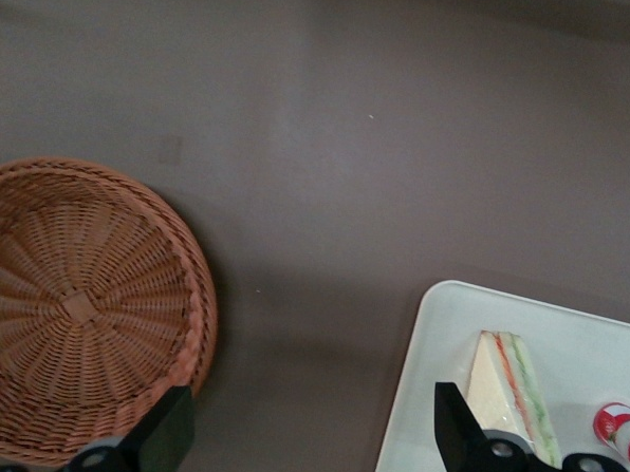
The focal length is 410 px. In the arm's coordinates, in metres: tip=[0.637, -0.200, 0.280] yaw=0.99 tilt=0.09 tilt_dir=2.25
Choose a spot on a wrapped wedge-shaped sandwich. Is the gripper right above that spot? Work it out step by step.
Wrapped wedge-shaped sandwich: pixel (508, 386)
Where the gripper would land: (321, 267)
Offset right in the picture ≈ 0.185 m
Offset up in the picture ≈ -0.114 m
Picture right, in the arm's axes = (cos(yaw), sin(yaw)) = (cos(0.99), sin(0.99)) = (0.549, 0.836)
Picture up, in the arm's axes = (-sin(yaw), cos(yaw)) = (-0.836, 0.549)
Move = offset right × picture right + offset up × picture up = 0.185 × (0.549, 0.836) + (-0.114) × (-0.836, 0.549) = (0.197, 0.092) m
Target = tip + move = (0.637, -0.200) + (0.197, 0.092) = (0.834, -0.108) m
Length of the move = √(0.197² + 0.092²) = 0.217 m
Lined up (within 0.02 m)? 0.217 ≥ 0.02, so no
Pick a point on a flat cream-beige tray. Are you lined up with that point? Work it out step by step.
Flat cream-beige tray: pixel (592, 339)
Where the gripper would land: (321, 267)
Offset right in the picture ≈ 0.300 m
Offset up in the picture ≈ -0.084 m
Picture right, in the arm's axes = (cos(yaw), sin(yaw)) = (cos(0.99), sin(0.99)) = (0.549, 0.836)
Picture up, in the arm's axes = (-sin(yaw), cos(yaw)) = (-0.836, 0.549)
Move = offset right × picture right + offset up × picture up = 0.300 × (0.549, 0.836) + (-0.084) × (-0.836, 0.549) = (0.235, 0.205) m
Target = tip + move = (0.637, -0.200) + (0.235, 0.205) = (0.872, 0.005) m
Length of the move = √(0.235² + 0.205²) = 0.312 m
Lined up (within 0.02 m)? 0.312 ≥ 0.02, so no
